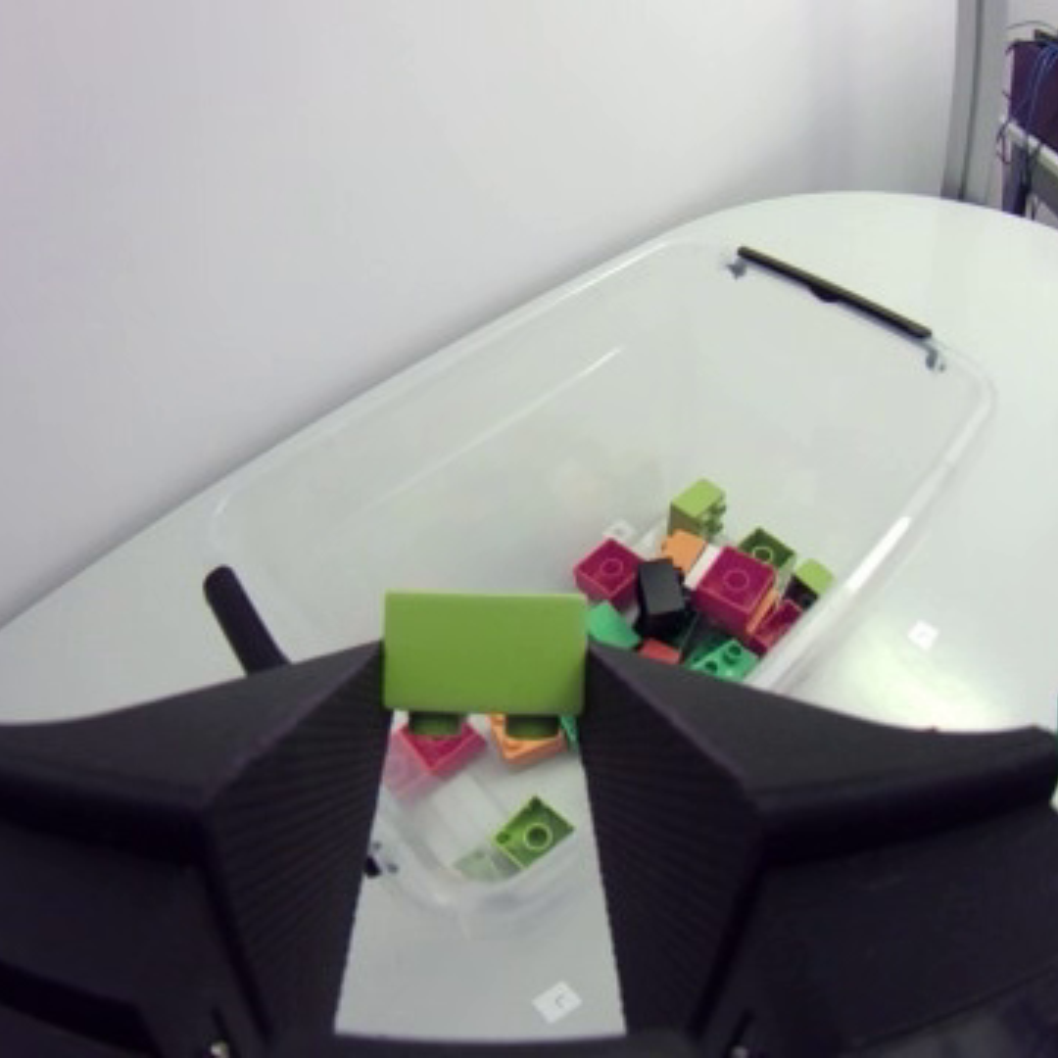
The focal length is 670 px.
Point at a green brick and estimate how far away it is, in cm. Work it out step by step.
Location: (486, 650)
Edge pixels: (483, 713), (485, 596)
Size in pixels = sqrt((485 - 483)**2 + (713 - 596)**2) = 117 px
True size ~ 1.9 cm
Depth = focal length * true size / size in pixels = 670 * 1.9 / 117 = 10.9 cm
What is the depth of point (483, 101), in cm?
51.0
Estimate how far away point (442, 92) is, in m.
0.48
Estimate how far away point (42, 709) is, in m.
0.40
